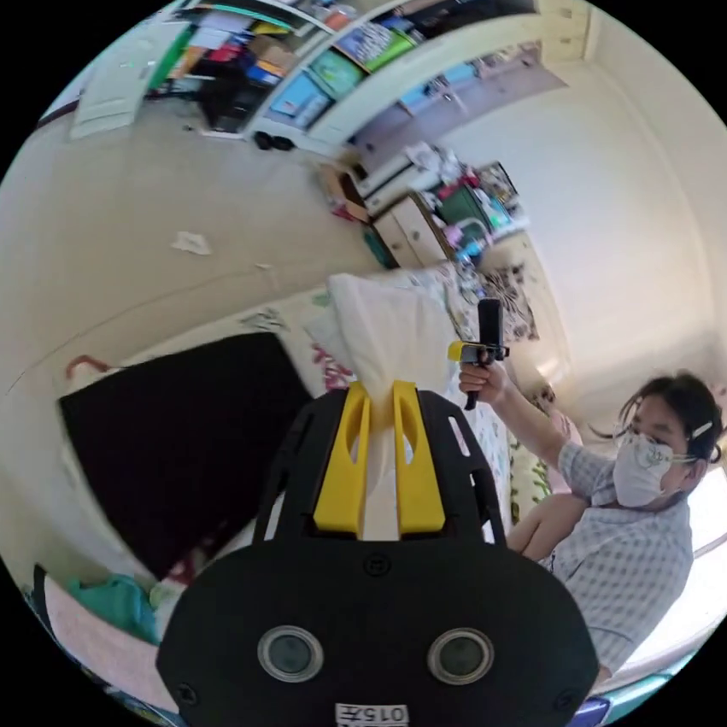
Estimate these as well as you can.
Q: I want to know how far the spot at pixel (521, 226) is from the camera.
Options: 0.94 m | 1.58 m
A: 1.58 m
Q: I want to know how far the spot at pixel (554, 257) is from the camera.
Options: 0.92 m | 1.55 m
A: 1.55 m
Q: I want to know how far the spot at pixel (301, 213) is from the camera.
Options: 1.34 m | 2.35 m | 4.13 m
A: 1.34 m
Q: I want to know how far the spot at pixel (255, 213) is from the camera.
Options: 1.08 m | 0.58 m
A: 1.08 m
